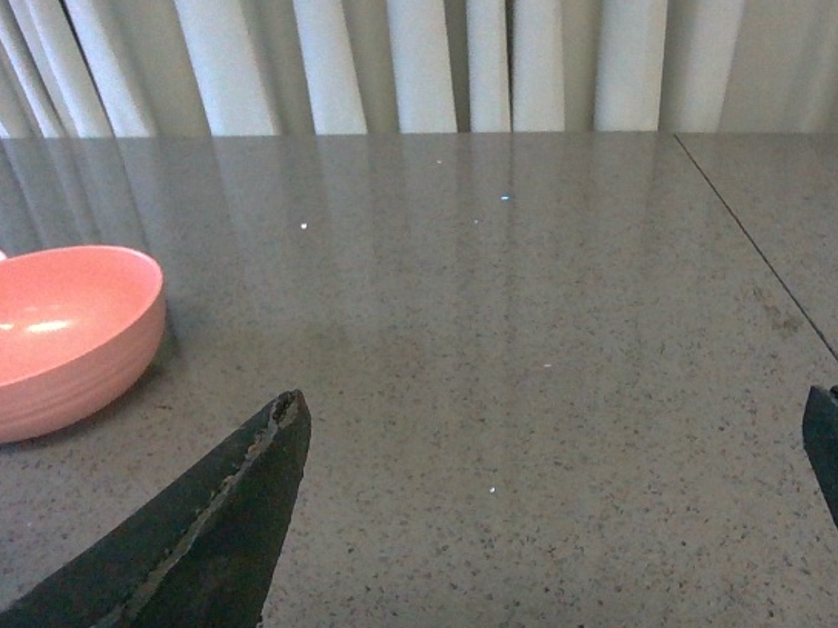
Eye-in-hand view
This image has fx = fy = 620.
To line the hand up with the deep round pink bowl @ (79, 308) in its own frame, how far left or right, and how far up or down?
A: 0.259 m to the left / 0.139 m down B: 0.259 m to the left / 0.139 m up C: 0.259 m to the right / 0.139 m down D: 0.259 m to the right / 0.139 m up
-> A
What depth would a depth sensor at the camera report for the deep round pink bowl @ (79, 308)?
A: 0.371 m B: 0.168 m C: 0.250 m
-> A
